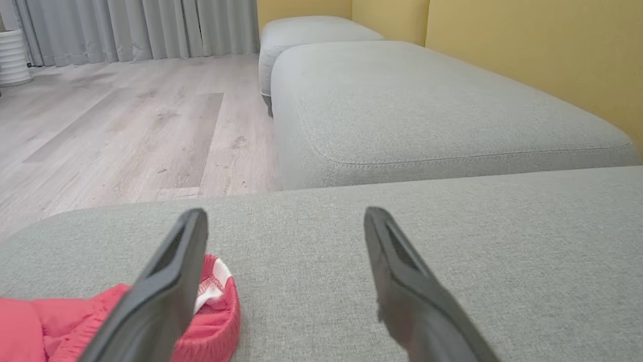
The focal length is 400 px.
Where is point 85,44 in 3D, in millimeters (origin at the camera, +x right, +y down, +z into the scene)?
(-2078, -1204, 3294)

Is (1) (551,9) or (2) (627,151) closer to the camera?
(2) (627,151)

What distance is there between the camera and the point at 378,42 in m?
1.458

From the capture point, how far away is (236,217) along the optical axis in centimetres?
37.8

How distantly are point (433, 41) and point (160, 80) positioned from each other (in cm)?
189.1

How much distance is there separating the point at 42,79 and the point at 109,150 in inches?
76.71

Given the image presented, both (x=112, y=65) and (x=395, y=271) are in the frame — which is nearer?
(x=395, y=271)

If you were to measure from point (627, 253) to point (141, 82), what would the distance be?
9.223 ft

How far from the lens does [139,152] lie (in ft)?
4.897

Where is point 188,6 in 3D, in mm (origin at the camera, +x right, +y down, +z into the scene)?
(-1147, -1510, 3328)

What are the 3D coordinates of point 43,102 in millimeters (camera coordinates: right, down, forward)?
(-1672, -477, 2215)

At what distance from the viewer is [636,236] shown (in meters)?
0.330

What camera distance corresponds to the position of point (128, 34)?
3.331 metres

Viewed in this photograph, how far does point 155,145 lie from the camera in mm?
1555

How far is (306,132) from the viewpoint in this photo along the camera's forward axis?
71.2 centimetres

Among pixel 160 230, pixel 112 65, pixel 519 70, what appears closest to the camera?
pixel 160 230

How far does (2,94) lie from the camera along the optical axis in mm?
2414

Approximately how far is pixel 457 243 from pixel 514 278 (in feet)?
0.168

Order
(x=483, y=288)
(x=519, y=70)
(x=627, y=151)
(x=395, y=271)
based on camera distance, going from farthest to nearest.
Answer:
(x=519, y=70)
(x=627, y=151)
(x=483, y=288)
(x=395, y=271)

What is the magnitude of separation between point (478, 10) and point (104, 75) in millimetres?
2718

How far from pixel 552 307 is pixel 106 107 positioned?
2293mm

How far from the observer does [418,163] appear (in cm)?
60.0
